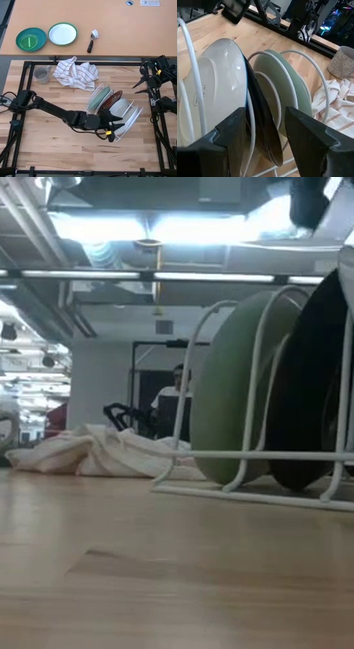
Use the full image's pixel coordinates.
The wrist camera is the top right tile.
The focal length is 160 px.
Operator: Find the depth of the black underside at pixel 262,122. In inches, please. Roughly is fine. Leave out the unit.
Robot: 8
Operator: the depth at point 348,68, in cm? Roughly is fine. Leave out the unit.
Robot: 64
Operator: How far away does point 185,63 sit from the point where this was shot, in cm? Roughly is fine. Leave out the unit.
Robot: 44
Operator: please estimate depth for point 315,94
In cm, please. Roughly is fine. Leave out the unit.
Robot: 55
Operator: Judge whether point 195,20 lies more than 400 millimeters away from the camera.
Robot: yep
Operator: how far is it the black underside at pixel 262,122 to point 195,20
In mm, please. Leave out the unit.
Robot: 600
